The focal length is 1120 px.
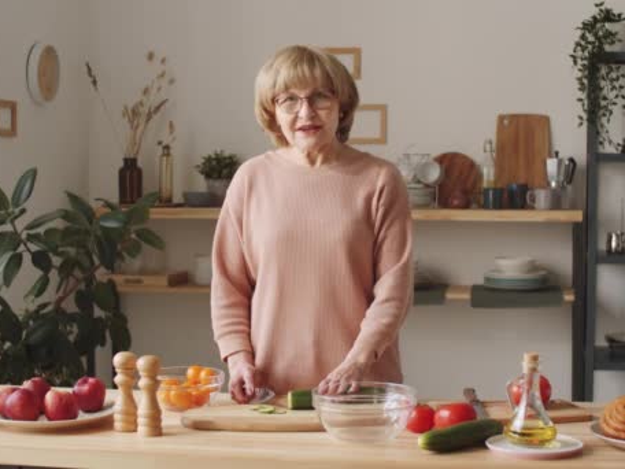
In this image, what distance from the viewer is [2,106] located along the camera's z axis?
4.23 metres

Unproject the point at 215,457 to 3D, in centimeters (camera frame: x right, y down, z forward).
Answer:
(-17, 38, 192)

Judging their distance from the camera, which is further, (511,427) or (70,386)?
(70,386)

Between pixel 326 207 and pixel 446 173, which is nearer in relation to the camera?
pixel 326 207

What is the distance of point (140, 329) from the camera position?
507cm

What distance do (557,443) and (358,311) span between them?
23.1 inches

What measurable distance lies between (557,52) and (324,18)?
0.99m

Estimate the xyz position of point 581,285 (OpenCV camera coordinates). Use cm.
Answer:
(111, 21, 460)

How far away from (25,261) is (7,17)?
97cm

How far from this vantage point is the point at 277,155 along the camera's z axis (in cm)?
249

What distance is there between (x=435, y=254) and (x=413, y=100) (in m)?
0.66

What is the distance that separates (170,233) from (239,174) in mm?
2563

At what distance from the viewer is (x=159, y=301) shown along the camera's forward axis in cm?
506

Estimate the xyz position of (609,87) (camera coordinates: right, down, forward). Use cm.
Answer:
(121, -60, 456)

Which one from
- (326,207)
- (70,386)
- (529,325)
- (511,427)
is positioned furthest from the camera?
(529,325)

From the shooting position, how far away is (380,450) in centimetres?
195

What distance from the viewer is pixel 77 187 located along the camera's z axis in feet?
16.2

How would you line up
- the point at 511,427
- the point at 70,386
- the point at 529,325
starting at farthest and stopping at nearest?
the point at 529,325 → the point at 70,386 → the point at 511,427

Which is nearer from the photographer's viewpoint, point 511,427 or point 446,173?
point 511,427

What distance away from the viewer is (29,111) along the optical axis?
14.7 feet

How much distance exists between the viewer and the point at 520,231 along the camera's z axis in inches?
186

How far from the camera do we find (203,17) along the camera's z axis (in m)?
4.89

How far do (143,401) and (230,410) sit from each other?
7.9 inches
